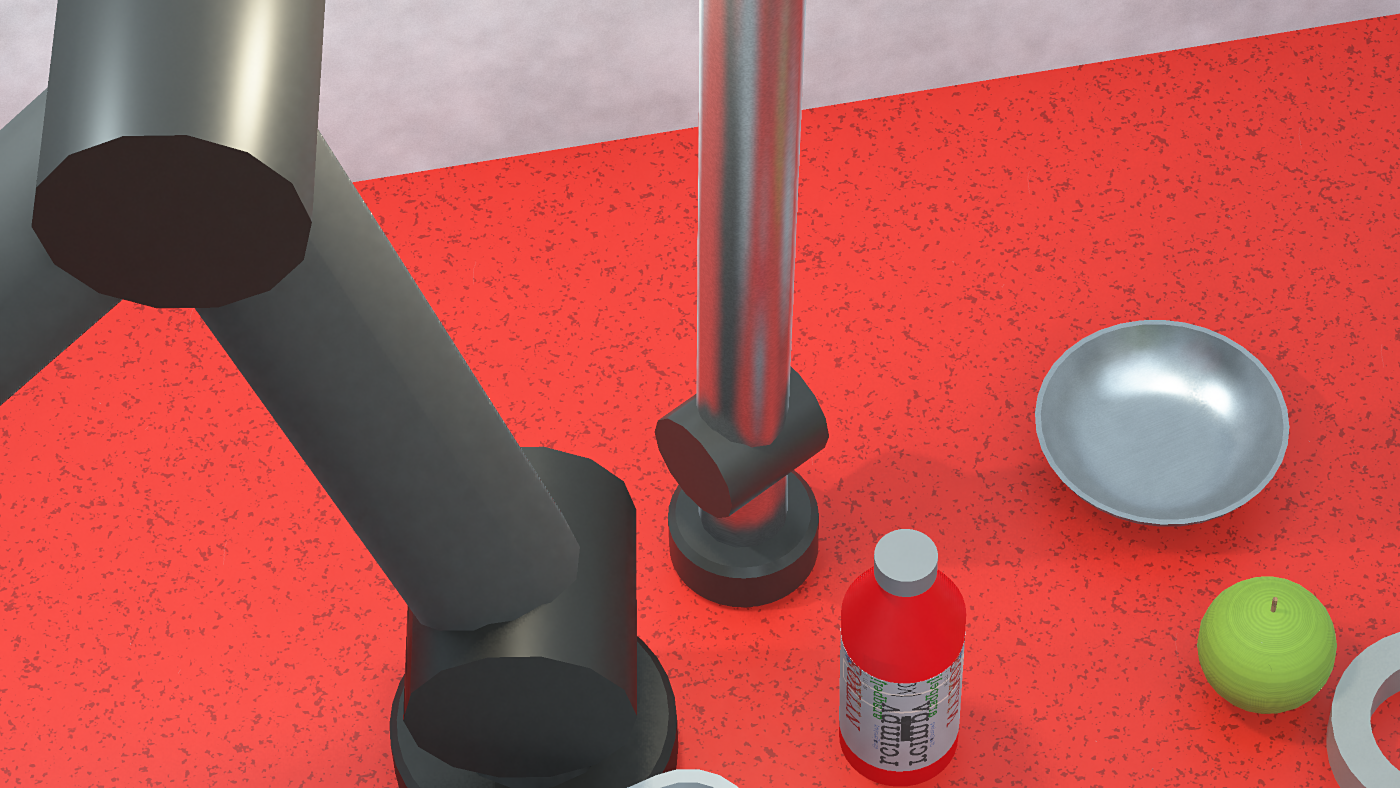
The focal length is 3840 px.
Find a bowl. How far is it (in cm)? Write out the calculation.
Location: (1162, 422)
Edges: (1036, 423), (1288, 423)
Size in pixels = 1288 - 1036 = 252 px
True size ≈ 13.2 cm
Depth = focal length × true size / size in pixels = 3840 × 13.2 / 252 = 201.1 cm
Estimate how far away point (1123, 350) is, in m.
2.052
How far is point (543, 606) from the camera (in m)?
1.770
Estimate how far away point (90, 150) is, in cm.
146.2
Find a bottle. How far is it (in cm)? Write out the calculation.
Location: (901, 664)
Edges: (840, 655), (963, 660)
Size in pixels = √((963 - 840)² + (660 - 655)²) = 123 px
True size ≈ 5.9 cm
Depth = focal length × true size / size in pixels = 3840 × 5.9 / 123 = 184.2 cm
